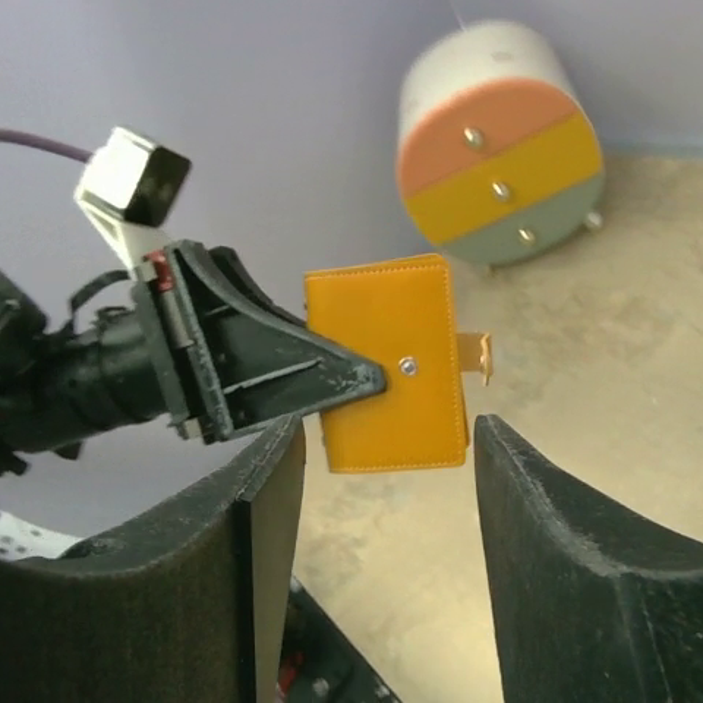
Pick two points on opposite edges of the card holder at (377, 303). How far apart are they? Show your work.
Actual size: about 10.3 cm
Edge pixels: (389, 261), (417, 469)
Apparent size = sqrt((417 - 389)^2 + (469 - 261)^2) = 210 px
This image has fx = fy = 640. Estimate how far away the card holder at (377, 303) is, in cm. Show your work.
Distance = focal length * actual size / apparent size = 640 * 10.3 / 210 = 31.4 cm
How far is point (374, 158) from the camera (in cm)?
90.7
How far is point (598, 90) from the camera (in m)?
0.85
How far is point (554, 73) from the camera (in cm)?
68.5
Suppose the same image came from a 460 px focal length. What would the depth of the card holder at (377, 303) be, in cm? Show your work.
Distance = focal length * actual size / apparent size = 460 * 10.3 / 210 = 22.6 cm
